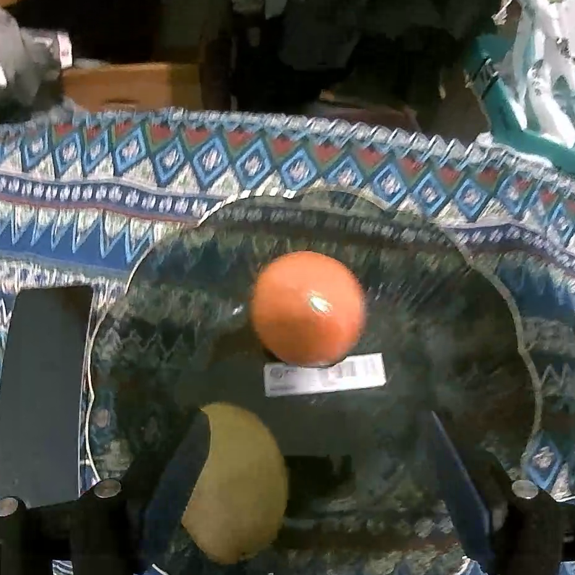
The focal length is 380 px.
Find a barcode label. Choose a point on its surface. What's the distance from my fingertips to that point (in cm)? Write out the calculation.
Where the fingertips would meet: at (313, 412), depth ≈ 13.1 cm
Barcode label: at (359, 372), depth ≈ 23.5 cm
Forward = object depth - fingertip depth = 23.5 - 13.1 = 10.4 cm
Right of the fingertips ≈ 2.9 cm
Down from the fingertips ≈ 0.2 cm
Total distance = √(forward² + right² + down²) = √(10.4² + 2.9² + 0.2²) = 10.8 cm
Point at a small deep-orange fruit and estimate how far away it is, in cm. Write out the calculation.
Position in the image: (308, 302)
Opposite edges: (250, 308), (364, 308)
Span in the image = 364 - 250 = 114 px
True span ≈ 6.0 cm
Distance from the camera = focal length × true span / span in the image = 380 × 6.0 / 114 = 20.0 cm
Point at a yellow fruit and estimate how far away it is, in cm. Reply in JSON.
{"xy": [236, 506], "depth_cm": 14.7}
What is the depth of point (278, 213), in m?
0.25
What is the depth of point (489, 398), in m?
0.20
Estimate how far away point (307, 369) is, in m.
0.23
